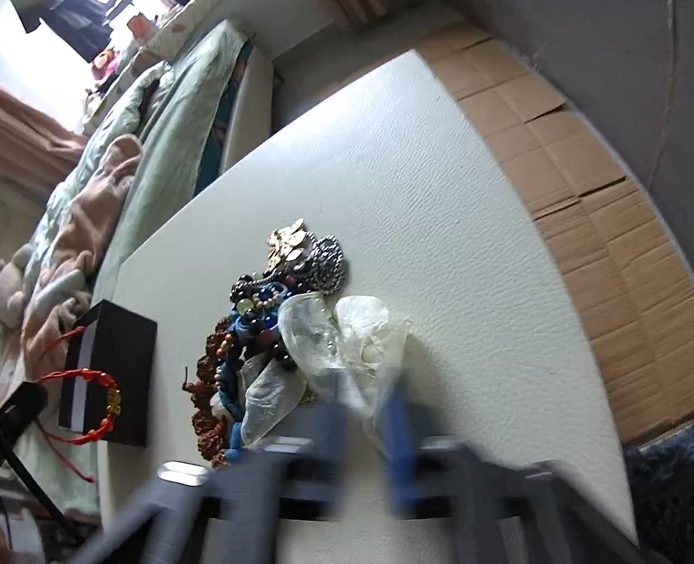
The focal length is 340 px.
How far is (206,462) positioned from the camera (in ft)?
0.578

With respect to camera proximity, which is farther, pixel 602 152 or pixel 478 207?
pixel 602 152

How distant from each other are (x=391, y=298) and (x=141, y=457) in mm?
243

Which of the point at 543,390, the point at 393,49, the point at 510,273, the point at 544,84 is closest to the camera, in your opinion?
the point at 543,390

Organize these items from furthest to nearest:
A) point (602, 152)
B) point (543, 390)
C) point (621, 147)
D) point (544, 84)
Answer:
1. point (544, 84)
2. point (602, 152)
3. point (621, 147)
4. point (543, 390)

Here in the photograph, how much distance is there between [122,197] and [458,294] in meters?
0.613

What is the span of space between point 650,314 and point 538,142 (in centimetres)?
42.6

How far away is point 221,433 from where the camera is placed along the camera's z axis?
16.5 cm

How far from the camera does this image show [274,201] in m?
0.236

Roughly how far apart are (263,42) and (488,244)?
173.1 cm

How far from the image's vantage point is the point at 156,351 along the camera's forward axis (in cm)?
25.6

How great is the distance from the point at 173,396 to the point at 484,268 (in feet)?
0.737

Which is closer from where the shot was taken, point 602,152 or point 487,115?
point 602,152

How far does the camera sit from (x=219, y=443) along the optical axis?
162 mm

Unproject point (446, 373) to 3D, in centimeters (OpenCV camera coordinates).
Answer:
(3.8, 3.5, 12.3)

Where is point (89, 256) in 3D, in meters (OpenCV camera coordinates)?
(-0.440, -0.048, 0.458)

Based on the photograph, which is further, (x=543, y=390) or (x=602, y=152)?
(x=602, y=152)

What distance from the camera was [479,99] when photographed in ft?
2.436

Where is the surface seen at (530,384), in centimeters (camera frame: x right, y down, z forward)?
(6.4, 3.5, 10.3)

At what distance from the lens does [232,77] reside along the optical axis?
94.9cm

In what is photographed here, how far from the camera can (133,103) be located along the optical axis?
720 mm

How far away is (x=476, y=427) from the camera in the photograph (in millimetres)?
108
